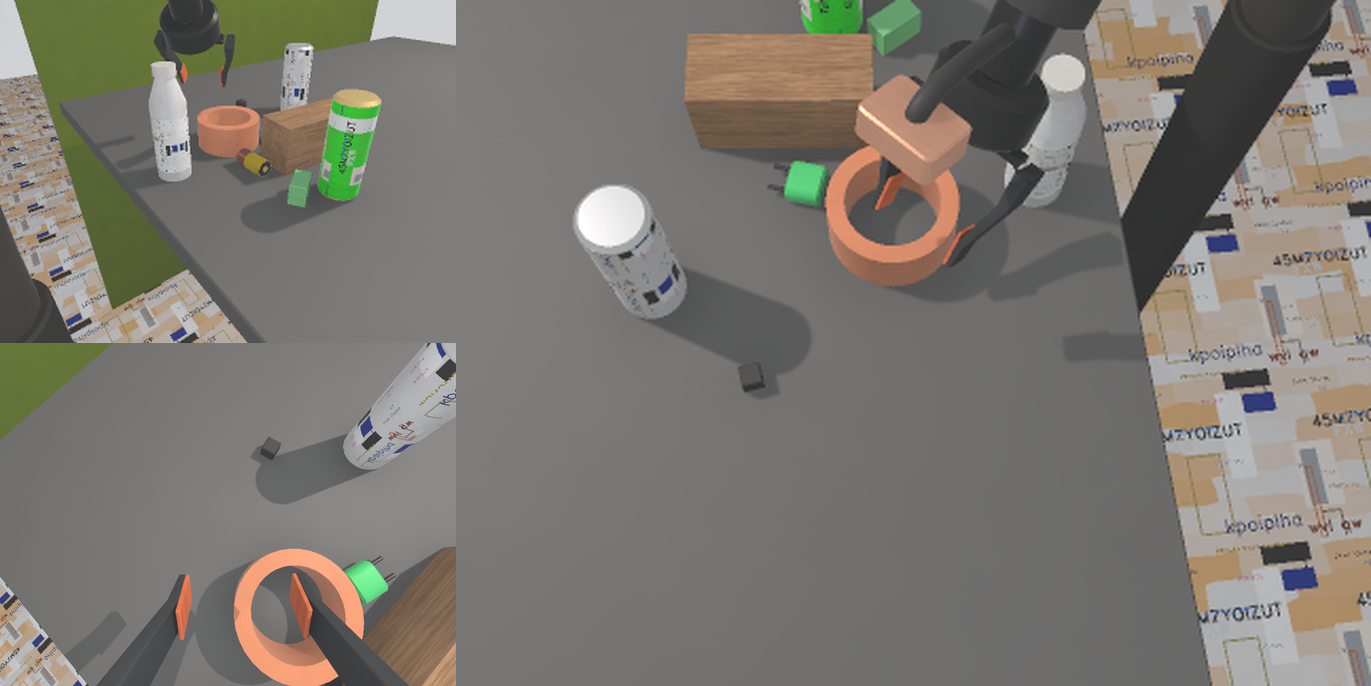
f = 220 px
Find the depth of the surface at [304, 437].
26.3 cm

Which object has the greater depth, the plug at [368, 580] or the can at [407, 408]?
the plug

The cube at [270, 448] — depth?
24.4 cm

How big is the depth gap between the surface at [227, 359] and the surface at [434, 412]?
13.9 cm

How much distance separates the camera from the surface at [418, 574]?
22.3 cm

